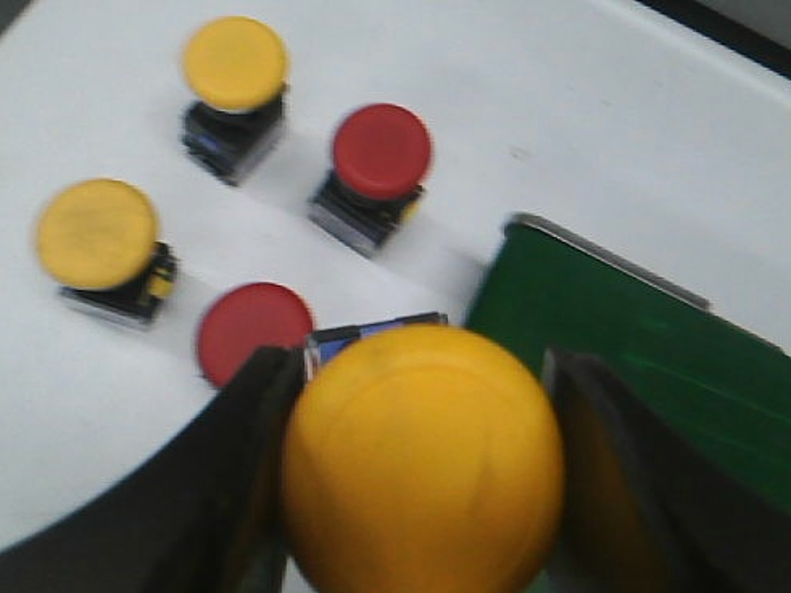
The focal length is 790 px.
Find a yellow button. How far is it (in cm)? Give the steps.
Position in the image: (234, 63)
Opposite edges: (184, 63), (287, 63)
Apparent size = 287 - 184 = 103 px
Physical size ≈ 3.6 cm
Distance from the camera = focal length × physical size / apparent size = 790 × 3.6 / 103 = 27.6 cm
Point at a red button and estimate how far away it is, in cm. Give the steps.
Position in the image: (381, 145)
Opposite edges: (338, 129), (424, 172)
Apparent size = √((424 - 338)² + (172 - 129)²) = 96 px
Physical size ≈ 3.5 cm
Distance from the camera = focal length × physical size / apparent size = 790 × 3.5 / 96 = 28.8 cm
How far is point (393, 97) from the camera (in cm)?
37.5
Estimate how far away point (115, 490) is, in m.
0.080
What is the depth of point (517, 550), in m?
0.100
